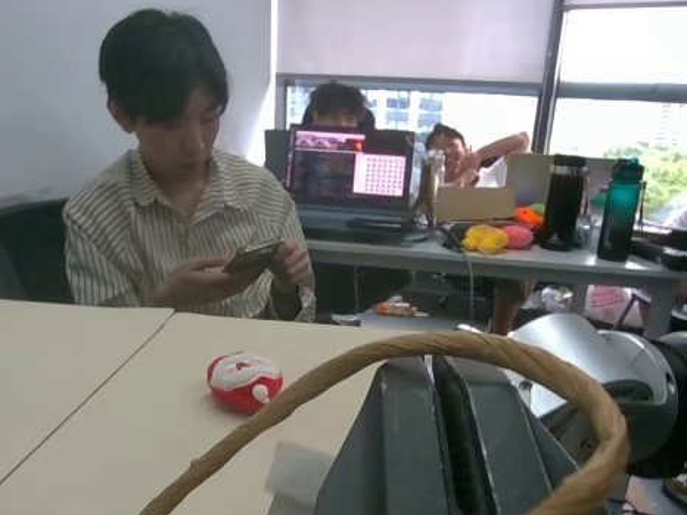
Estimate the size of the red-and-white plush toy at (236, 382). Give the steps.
Real size: about 6.8 cm
Opposite edges: (208, 382), (282, 382)
Size in pixels = 282 - 208 = 74 px
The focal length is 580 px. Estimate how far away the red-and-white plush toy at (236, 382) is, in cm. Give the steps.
Distance from the camera = focal length * real size / size in pixels = 580 * 6.8 / 74 = 53.3 cm
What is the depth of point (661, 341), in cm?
29.8
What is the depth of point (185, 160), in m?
0.90
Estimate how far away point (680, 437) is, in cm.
27.8
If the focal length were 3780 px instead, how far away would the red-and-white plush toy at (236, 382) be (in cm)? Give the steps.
Distance from the camera = focal length * real size / size in pixels = 3780 * 6.8 / 74 = 347.4 cm
